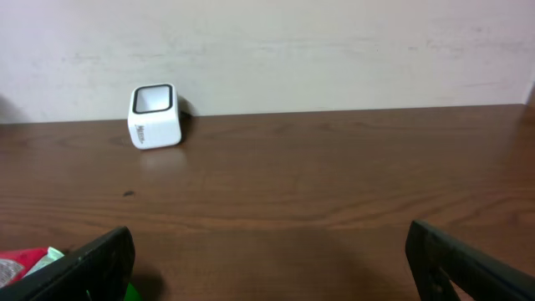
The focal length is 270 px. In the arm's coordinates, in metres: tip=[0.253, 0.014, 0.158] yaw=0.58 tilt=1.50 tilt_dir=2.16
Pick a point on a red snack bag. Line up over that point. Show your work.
Red snack bag: pixel (17, 260)
Where the gripper would land: below the image
Gap right in the image: about -0.250 m
Gap up in the image: about 0.109 m
Image right, in the arm's axes = (cos(yaw), sin(yaw)) = (cos(0.58), sin(0.58)) = (0.836, 0.548)
Image up, in the arm's axes = (-sin(yaw), cos(yaw)) = (-0.548, 0.836)
Move = gap right * image right + gap up * image up = -0.250 * (0.836, 0.548) + 0.109 * (-0.548, 0.836) = (-0.269, -0.046) m
New position = tip + move = (0.253, 0.014) + (-0.269, -0.046) = (-0.016, -0.032) m
Length of the move = sqrt((-0.269)^2 + (-0.046)^2) = 0.273 m
Lined up before the move (within 0.02 m)? 0.273 >= 0.02, so no
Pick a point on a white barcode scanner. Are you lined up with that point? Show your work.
White barcode scanner: pixel (155, 112)
Where the gripper would land: below the image
Gap right in the image: about -0.206 m
Gap up in the image: about 0.384 m
Image right, in the arm's axes = (cos(yaw), sin(yaw)) = (cos(0.58), sin(0.58)) = (0.836, 0.548)
Image up, in the arm's axes = (-sin(yaw), cos(yaw)) = (-0.548, 0.836)
Move = gap right * image right + gap up * image up = -0.206 * (0.836, 0.548) + 0.384 * (-0.548, 0.836) = (-0.383, 0.208) m
New position = tip + move = (0.253, 0.014) + (-0.383, 0.208) = (-0.130, 0.222) m
Length of the move = sqrt((-0.383)^2 + 0.208^2) = 0.436 m
Lined up (within 0.02 m)? 0.436 >= 0.02, so no
